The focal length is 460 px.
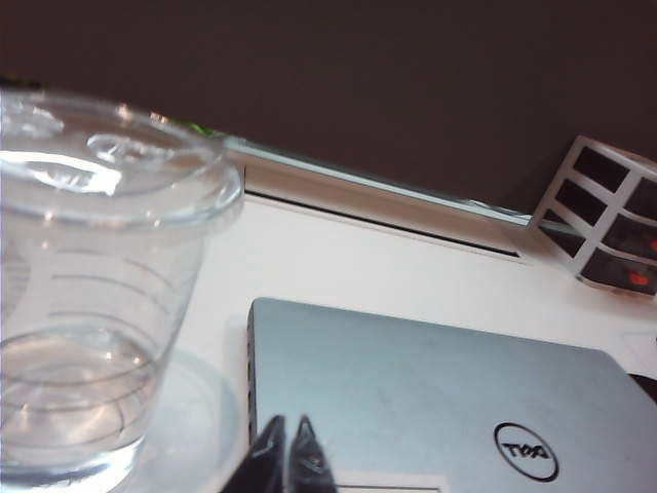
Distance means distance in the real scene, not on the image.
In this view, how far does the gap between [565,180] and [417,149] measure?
22.6cm

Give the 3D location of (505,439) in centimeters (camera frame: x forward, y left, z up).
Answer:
(27.5, -9.9, -11.2)

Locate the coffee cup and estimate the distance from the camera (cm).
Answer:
(98, 298), 29.7 cm

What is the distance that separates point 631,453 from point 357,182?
0.466 m

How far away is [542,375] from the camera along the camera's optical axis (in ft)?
1.153

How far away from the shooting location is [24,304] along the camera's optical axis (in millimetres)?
270

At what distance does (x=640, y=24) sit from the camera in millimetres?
607

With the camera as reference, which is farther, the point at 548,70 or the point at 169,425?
the point at 548,70

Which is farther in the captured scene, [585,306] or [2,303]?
[585,306]

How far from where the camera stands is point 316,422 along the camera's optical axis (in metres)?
0.237

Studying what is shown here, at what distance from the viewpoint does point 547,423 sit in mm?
302

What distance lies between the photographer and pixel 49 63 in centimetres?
51.0

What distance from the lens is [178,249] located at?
0.373 metres

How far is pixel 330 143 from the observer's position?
62.1 centimetres

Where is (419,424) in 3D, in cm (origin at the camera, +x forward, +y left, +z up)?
(26.0, -4.6, -9.9)

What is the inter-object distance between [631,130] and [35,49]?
2.582 feet

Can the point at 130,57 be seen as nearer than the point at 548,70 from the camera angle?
Yes

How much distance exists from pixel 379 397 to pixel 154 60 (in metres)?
0.457

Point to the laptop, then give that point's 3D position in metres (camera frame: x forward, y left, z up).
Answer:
[431,402], at (0.281, -0.057, -0.093)
